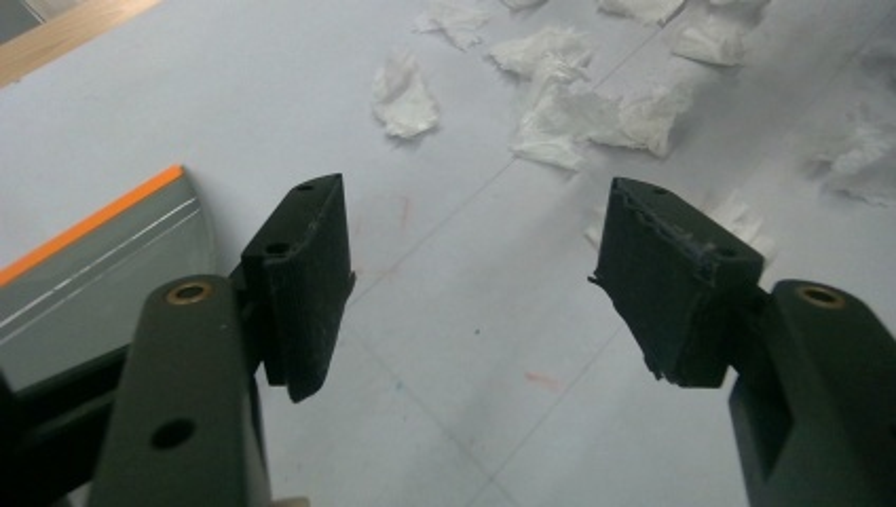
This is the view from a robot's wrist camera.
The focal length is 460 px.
In this image, is the paper near <406, 108> narrower than 2.7 in?
a: Yes b: No

a: Yes

Quick one: depth of the paper near <406, 108>?
a: 5.3 in b: 10.2 in

b: 10.2 in

